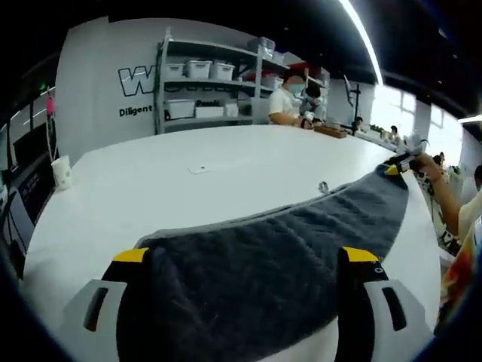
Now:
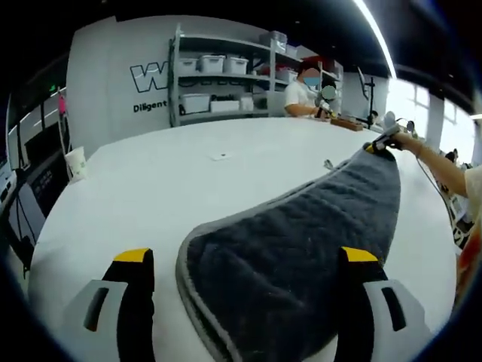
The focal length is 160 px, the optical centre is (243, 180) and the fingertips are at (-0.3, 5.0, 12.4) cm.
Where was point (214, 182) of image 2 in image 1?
[194, 195]
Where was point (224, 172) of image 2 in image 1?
[205, 185]
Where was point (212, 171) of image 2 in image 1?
[193, 184]
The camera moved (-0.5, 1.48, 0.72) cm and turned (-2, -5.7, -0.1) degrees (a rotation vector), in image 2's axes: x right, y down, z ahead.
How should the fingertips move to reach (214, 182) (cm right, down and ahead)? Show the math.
In image 1: (194, 195)
Lens distortion: small
Corrected for the turn = (194, 195) rotated by (2, 5.7, 0.1) degrees = (211, 189)
Parallax in y = 189 - 182 = 7 px, too small to triangulate
Depth by eye ≈ 27.9 cm
Right of the camera ≈ -5.2 cm
Down from the camera ≈ 0.2 cm
From the fingertips = (right, down, depth) - fingertips = (-5.2, 0.2, 27.9) - (-0.3, 5.0, 12.4) = (-4.9, -4.8, 15.5) cm
Would the fingertips close on that exact spot? no
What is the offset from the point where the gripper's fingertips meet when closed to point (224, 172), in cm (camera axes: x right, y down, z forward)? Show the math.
In image 1: (205, 185)
Lens distortion: small
Corrected for the turn = (205, 185) rotated by (2, 5.7, 0.1) degrees = (221, 179)
Parallax in y = 179 - 172 = 7 px, too small to triangulate
Depth by eye ≈ 31.2 cm
Right of the camera ≈ -3.9 cm
Down from the camera ≈ -1.7 cm
From the fingertips = (right, down, depth) - fingertips = (-3.9, -1.7, 31.2) - (-0.3, 5.0, 12.4) = (-3.6, -6.7, 18.8) cm
Would the fingertips close on that exact spot? no
